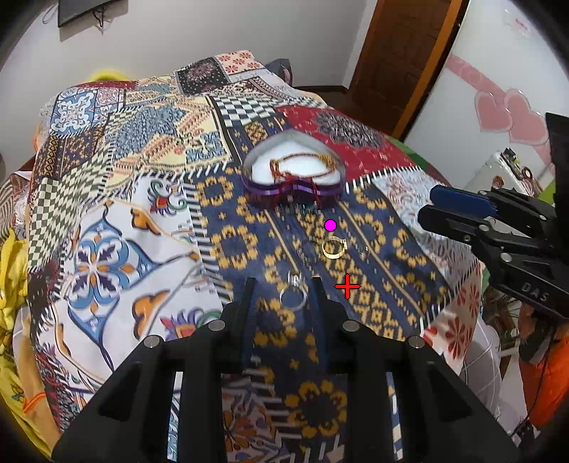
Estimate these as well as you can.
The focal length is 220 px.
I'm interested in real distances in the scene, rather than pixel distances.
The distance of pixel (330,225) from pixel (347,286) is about 0.061 metres.
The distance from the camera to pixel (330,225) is 0.203 metres.
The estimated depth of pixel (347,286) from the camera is 0.167 metres.
